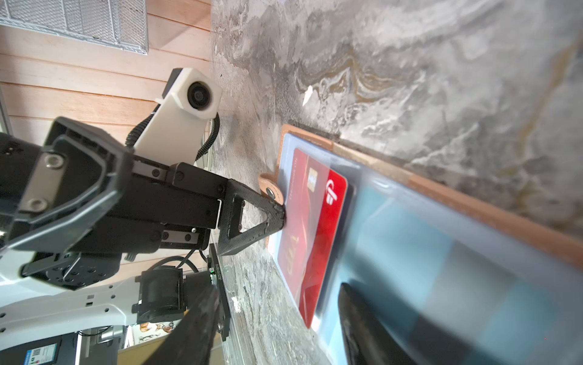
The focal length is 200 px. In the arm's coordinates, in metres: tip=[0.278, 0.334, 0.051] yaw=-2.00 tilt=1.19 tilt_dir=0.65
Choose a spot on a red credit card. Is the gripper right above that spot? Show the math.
Red credit card: at (315, 227)
Where the gripper would land: (321, 283)
Offset right in the picture ~ -0.004 m
Offset up in the picture ~ 0.026 m
Picture right, in the arm's axes = (cos(yaw), sin(yaw)) = (cos(-2.00), sin(-2.00)) = (-0.416, -0.909)
Picture up, in the arm's axes = (-sin(yaw), cos(yaw)) = (0.909, -0.416)
Move = offset right * picture right + offset up * picture up = -0.004 * (-0.416, -0.909) + 0.026 * (0.909, -0.416) = (0.025, -0.007) m
Goal = tip + move = (0.278, 0.334) + (0.025, -0.007) = (0.303, 0.327) m
Length of the move = sqrt(0.025**2 + (-0.007)**2) = 0.026 m
Lined up (within 0.02 m)? 0.026 >= 0.02, so no
